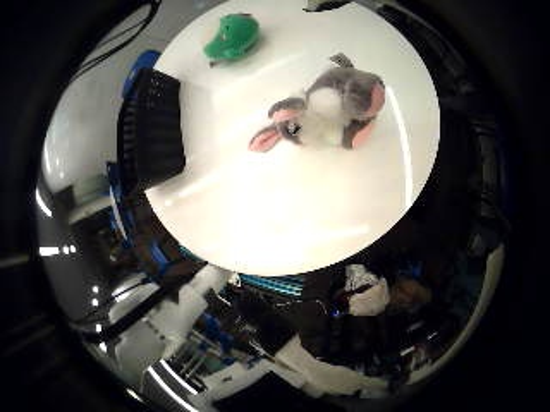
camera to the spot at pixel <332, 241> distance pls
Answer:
Approximately 22.6 centimetres.
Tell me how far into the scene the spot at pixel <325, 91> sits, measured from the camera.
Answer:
10.5 centimetres from the camera.
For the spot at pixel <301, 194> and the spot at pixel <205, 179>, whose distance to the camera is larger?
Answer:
The spot at pixel <205, 179> is further away.
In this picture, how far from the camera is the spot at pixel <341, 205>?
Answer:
It's about 20.5 centimetres away.
